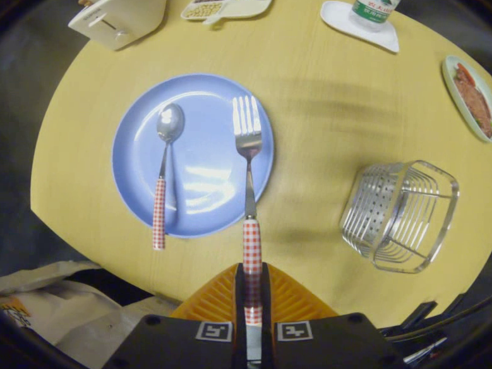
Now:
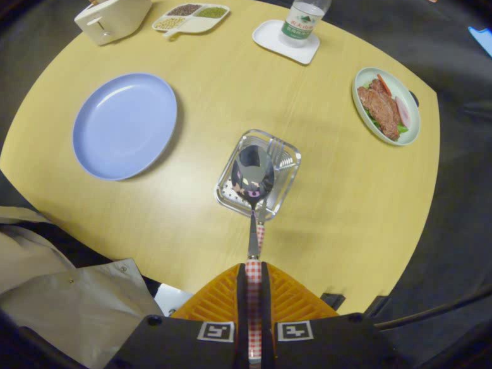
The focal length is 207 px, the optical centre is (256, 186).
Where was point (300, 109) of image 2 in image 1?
[411, 109]
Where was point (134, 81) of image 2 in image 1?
[187, 85]
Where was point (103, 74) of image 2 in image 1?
[134, 82]
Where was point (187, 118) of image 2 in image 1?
[281, 130]
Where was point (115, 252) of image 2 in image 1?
hidden
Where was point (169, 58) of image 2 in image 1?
[224, 50]
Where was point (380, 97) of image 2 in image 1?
[471, 90]
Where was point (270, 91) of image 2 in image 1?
[374, 86]
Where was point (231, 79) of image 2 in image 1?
[323, 71]
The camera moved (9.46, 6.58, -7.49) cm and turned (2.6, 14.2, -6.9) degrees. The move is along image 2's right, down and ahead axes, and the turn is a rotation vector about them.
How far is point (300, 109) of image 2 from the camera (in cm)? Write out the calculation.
In image 1: (411, 109)
Lens distortion: too large to triangulate
Depth by eye ≈ 34.1 cm
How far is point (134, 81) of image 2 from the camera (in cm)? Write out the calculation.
In image 1: (187, 85)
Lens distortion: too large to triangulate
Depth by eye ≈ 28.0 cm
